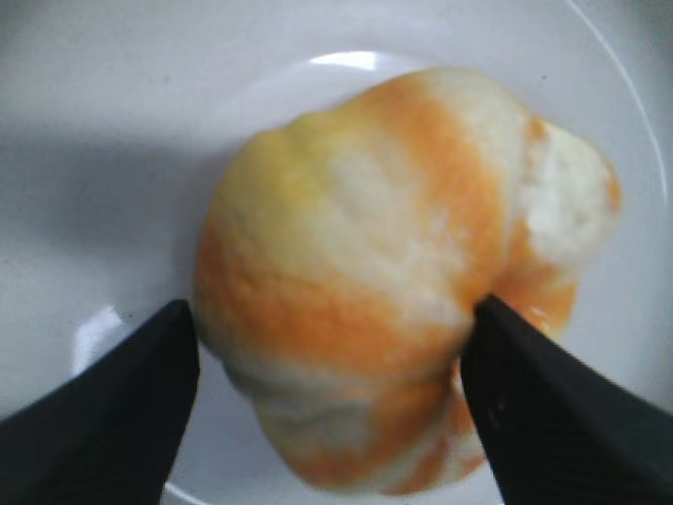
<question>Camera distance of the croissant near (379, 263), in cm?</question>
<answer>9.7 centimeters</answer>
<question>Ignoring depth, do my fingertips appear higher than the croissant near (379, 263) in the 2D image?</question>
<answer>no</answer>
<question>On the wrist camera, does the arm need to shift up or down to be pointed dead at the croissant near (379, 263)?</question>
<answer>up</answer>
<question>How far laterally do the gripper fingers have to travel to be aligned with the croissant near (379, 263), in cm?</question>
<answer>right by 0.8 centimeters</answer>
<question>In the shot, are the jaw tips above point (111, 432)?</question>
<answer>yes</answer>
